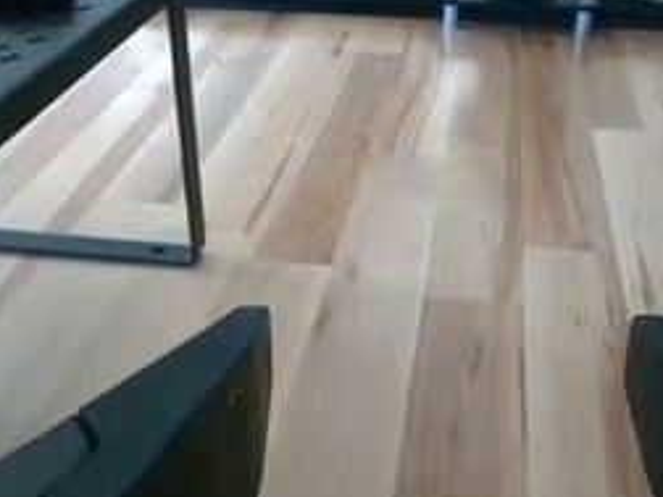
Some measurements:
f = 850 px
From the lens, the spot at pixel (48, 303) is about 38.6 cm away.
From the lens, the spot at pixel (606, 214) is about 43.2 cm away.
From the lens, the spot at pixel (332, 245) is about 41.8 cm away.
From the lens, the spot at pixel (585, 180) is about 46.5 cm away.
